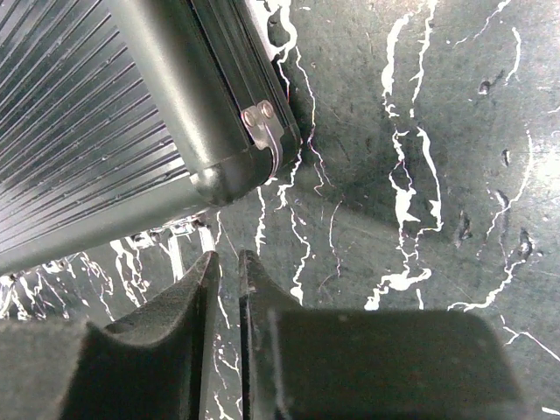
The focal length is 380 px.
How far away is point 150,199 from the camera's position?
0.13m

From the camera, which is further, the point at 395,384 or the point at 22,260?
the point at 22,260

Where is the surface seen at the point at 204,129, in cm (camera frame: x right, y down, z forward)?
(-2.3, -2.4, 11.2)

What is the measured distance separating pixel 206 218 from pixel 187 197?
9.7 centimetres

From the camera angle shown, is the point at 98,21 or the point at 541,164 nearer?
the point at 98,21

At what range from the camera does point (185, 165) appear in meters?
0.12

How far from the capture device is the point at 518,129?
5.42 inches

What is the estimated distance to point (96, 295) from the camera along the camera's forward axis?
0.31 metres

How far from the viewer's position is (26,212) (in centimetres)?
16.7

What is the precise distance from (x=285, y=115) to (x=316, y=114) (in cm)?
2.1

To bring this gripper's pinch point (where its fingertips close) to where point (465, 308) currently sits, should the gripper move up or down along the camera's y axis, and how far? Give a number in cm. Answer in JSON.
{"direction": "down", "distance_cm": 2.5}

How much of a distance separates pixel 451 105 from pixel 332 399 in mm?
137

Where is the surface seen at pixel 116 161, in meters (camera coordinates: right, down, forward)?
(-0.057, -0.017, 0.128)

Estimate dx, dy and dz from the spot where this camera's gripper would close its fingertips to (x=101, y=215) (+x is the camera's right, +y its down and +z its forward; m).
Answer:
(-0.050, -0.017, -0.004)

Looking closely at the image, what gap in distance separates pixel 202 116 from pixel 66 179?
0.07 metres

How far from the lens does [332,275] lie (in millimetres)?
198

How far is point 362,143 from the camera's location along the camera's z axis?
162 millimetres

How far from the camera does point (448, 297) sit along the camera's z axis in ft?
0.58

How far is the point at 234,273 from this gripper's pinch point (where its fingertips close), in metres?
0.08

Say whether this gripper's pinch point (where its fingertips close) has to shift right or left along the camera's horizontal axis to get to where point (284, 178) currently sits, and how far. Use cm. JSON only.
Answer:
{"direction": "right", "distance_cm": 2.3}

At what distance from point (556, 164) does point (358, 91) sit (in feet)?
0.24

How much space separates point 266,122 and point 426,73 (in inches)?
2.39

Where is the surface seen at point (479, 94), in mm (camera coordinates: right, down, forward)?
(69, -40, 138)

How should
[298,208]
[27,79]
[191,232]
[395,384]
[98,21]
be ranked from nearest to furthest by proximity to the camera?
[395,384], [98,21], [27,79], [298,208], [191,232]

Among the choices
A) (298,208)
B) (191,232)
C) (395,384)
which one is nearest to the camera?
(395,384)

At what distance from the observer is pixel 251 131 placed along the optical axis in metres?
0.12

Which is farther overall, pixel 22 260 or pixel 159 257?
pixel 159 257
